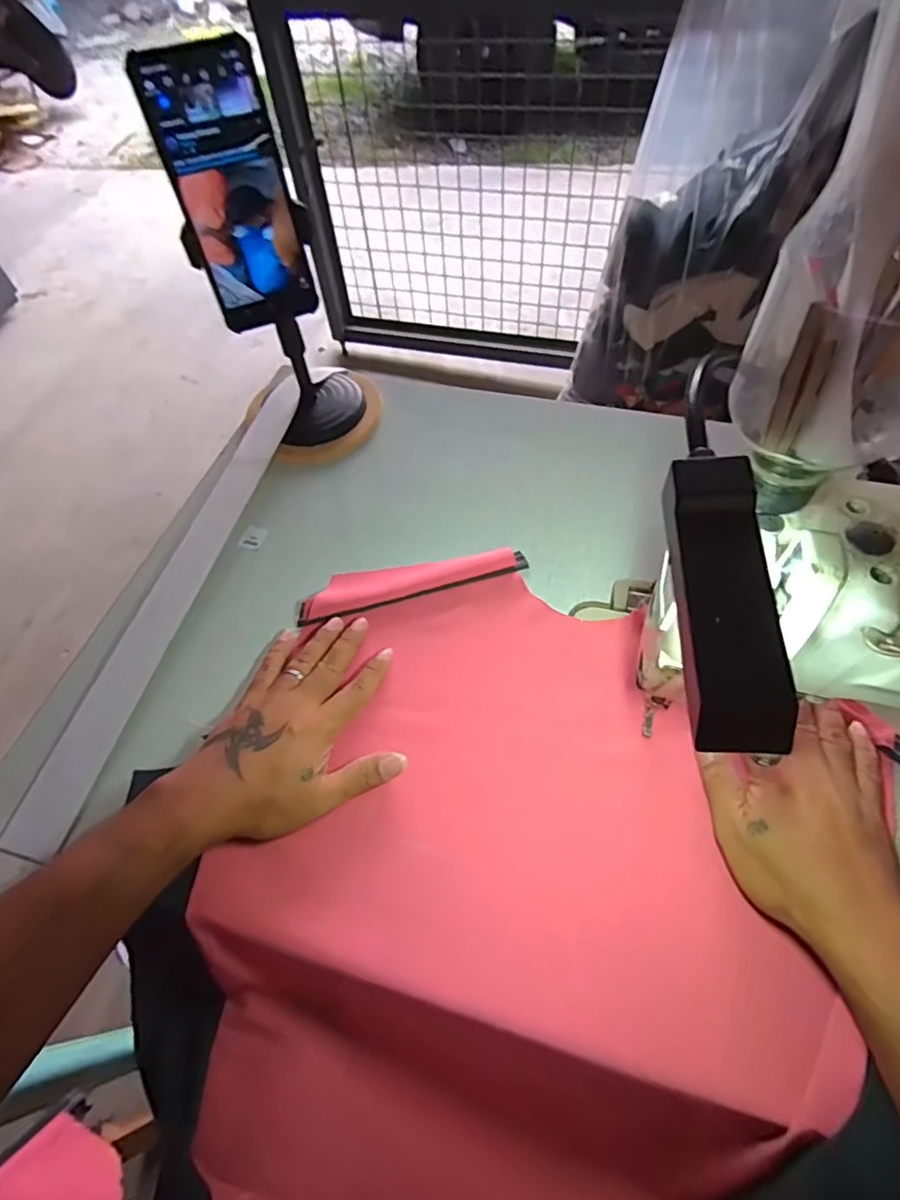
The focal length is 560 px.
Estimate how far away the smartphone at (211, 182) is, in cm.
42.0
